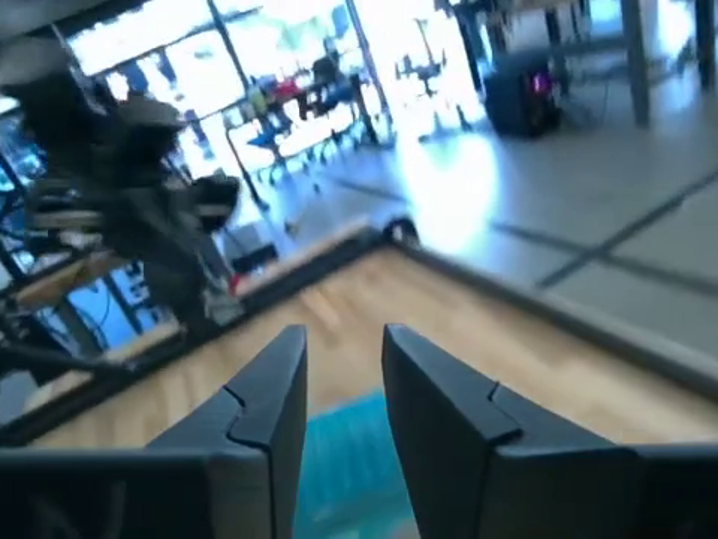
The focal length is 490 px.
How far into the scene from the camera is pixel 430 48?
4326 millimetres

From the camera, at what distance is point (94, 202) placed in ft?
1.102

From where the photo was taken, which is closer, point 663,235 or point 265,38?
point 663,235

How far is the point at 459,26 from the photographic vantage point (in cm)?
397.2

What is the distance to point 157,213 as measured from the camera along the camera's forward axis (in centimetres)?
34.9

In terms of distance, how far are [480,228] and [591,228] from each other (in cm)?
54.8

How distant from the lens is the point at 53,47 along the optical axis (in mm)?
342

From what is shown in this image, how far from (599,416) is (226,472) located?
1.603 ft

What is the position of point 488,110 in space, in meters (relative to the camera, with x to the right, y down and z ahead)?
(0.952, -1.185, 3.732)

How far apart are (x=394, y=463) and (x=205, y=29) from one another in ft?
14.274

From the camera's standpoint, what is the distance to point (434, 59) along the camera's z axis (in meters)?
4.355

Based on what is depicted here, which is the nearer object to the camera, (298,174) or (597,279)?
(597,279)

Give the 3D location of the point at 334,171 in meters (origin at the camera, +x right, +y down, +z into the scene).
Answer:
(-0.229, -0.872, 4.349)

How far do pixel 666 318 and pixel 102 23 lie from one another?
4223 millimetres

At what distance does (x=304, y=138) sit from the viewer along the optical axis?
4211mm

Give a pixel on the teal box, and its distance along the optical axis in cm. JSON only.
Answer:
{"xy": [349, 436], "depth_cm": 43.6}

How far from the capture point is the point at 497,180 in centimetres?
320.8

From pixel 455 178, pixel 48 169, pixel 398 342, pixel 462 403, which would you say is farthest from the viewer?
pixel 455 178
